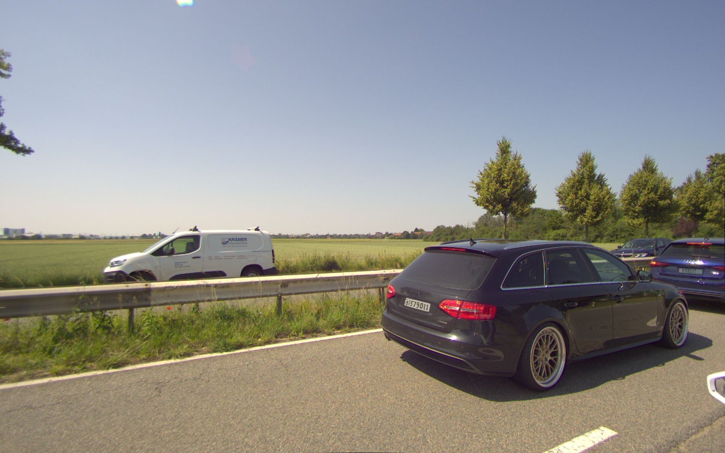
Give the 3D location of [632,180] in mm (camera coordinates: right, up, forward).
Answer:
(31203, 5509, 43354)

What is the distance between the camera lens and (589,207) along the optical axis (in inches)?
1395

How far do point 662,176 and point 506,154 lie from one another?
25.0m

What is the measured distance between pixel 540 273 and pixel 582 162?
38725 millimetres

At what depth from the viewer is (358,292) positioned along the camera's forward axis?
707 centimetres

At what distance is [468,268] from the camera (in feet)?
12.1

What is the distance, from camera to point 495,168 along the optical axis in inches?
1178

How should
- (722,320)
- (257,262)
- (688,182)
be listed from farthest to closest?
(688,182) → (257,262) → (722,320)

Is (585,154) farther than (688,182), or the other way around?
(688,182)

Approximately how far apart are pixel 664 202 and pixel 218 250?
49998mm

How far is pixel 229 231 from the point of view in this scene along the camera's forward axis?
37.6 ft

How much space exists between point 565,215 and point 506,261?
3849 centimetres

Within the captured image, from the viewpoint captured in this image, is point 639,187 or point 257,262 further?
point 639,187

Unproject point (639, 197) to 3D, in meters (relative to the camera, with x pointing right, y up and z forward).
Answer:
(30.74, 3.42, 41.68)

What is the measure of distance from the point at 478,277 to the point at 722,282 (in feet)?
22.0

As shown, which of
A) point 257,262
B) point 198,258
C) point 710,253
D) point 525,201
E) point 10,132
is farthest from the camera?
point 525,201

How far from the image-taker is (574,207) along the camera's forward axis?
36158 mm

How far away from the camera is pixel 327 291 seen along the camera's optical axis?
6.92 m

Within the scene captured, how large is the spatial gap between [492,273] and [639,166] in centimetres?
5126

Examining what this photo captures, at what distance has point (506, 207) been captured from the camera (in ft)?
97.7

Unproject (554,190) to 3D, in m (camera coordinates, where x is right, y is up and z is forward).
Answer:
(19.46, 3.89, 38.21)

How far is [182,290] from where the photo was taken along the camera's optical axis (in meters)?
5.19

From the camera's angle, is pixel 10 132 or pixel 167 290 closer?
pixel 167 290
